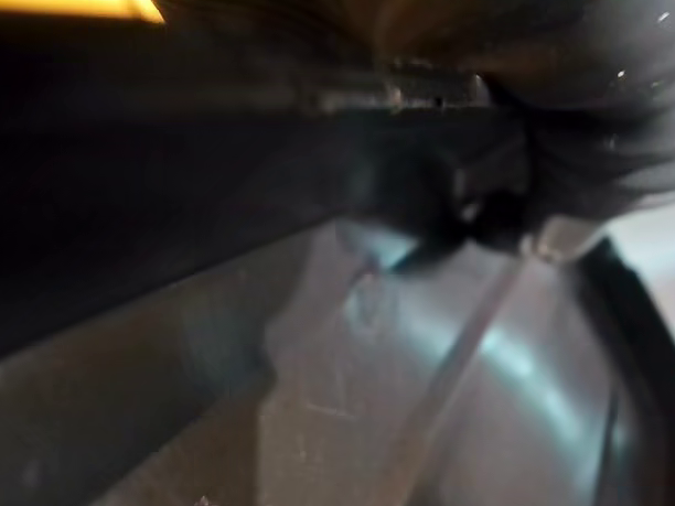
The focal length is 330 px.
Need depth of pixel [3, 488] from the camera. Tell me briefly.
Estimated at 35mm.

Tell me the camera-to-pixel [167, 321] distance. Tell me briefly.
Looks like 47mm.

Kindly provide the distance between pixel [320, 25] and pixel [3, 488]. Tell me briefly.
approx 72mm

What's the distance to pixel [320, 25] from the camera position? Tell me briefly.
Around 53mm.

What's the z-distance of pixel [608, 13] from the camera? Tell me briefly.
Looks like 35mm.

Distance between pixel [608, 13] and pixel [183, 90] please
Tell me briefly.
Best guess: 52mm.

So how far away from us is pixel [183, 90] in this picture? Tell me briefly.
I'd estimate 48mm.

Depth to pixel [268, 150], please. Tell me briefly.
Its depth is about 54mm.

